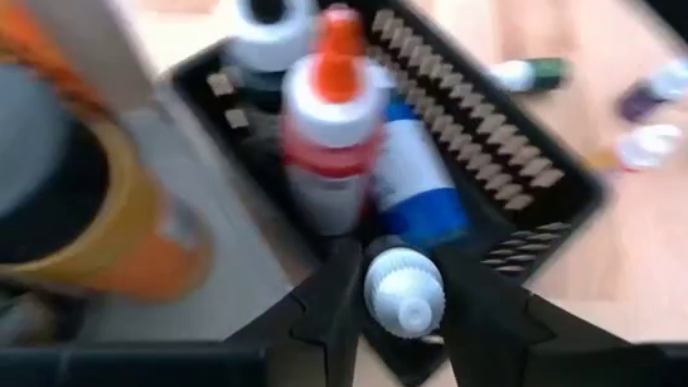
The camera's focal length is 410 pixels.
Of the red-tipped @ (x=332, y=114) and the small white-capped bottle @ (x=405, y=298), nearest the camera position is the small white-capped bottle.
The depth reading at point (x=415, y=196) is 0.176 m.
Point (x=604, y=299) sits 0.195 m from the camera.
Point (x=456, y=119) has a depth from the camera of 0.196 m.
